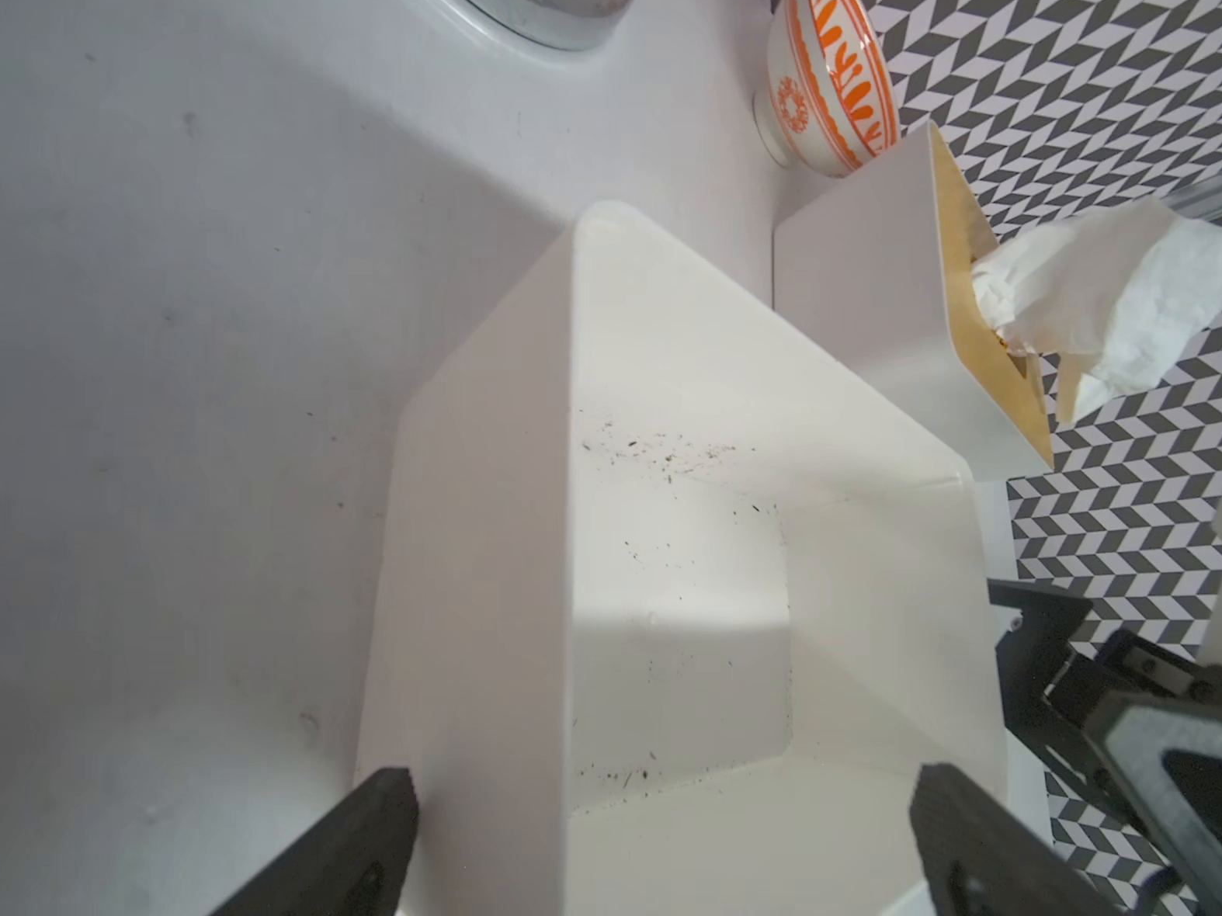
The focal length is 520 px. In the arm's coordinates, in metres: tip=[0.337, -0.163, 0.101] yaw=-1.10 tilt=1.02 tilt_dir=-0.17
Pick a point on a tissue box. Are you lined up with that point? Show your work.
Tissue box: at (873, 254)
Where the gripper would land if it went straight down: (440, 729)
Offset right in the image ≈ 0.174 m
Offset up in the image ≈ 0.208 m
Image right, in the arm's axes = (cos(yaw), sin(yaw)) = (cos(-1.10), sin(-1.10)) = (0.454, -0.891)
Image up, in the arm's axes = (-sin(yaw), cos(yaw)) = (0.891, 0.454)
Move = offset right · image right + offset up · image up = 0.174 · (0.454, -0.891) + 0.208 · (0.891, 0.454) = (0.264, -0.061) m
Goal = tip + move = (0.337, -0.163) + (0.264, -0.061) = (0.601, -0.224) m
Distance to move = √(0.264² + (-0.061)²) = 0.271 m
Lined up (within 0.02 m)? 0.271 ≥ 0.02, so no
